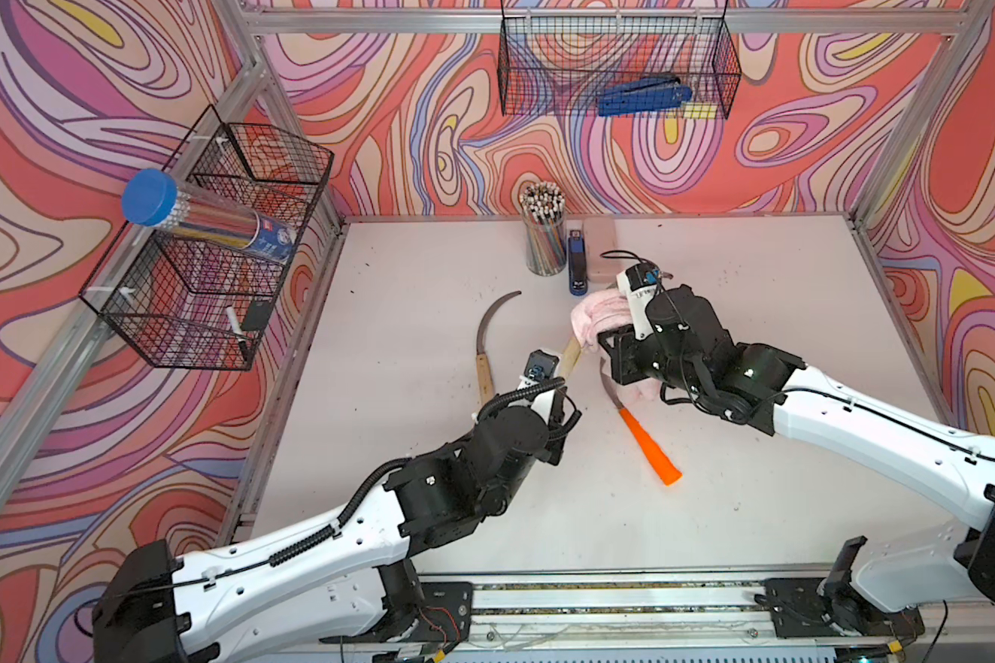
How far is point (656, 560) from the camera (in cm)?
80.0
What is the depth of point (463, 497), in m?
0.569
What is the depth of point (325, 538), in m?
0.479
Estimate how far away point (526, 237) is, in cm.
106.9
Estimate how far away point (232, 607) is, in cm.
43.4
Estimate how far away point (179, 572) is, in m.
0.439
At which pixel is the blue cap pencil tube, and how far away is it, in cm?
(275, 239), 77.5 cm
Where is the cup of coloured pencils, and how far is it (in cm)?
(545, 241), 105.1 cm
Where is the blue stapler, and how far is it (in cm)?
(577, 245), 114.0 cm
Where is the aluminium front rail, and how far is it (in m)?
(455, 611), 0.743 m
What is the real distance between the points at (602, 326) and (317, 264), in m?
0.753
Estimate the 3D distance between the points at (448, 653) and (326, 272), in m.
0.770
